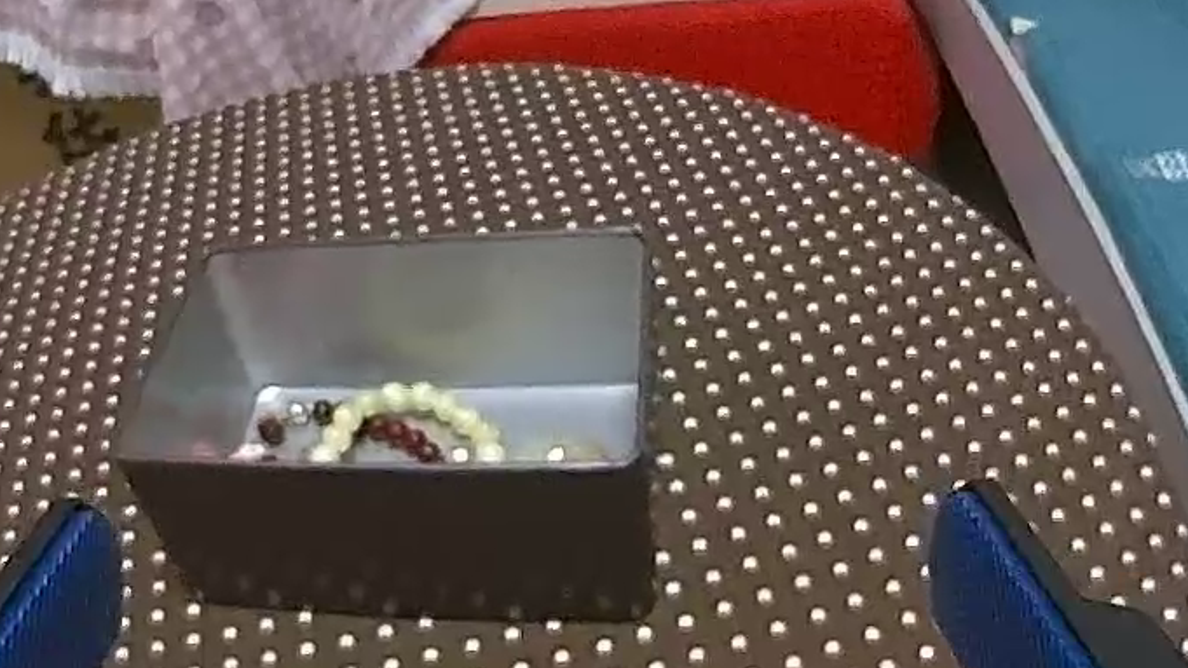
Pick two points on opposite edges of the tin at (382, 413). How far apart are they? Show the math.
Physical span: about 11.7 cm
Edge pixels: (380, 240), (385, 617)
Apparent span = sqrt((385 - 380)^2 + (617 - 240)^2) = 377 px
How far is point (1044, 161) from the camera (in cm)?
101.2
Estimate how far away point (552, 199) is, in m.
0.463
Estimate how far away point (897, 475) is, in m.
0.318
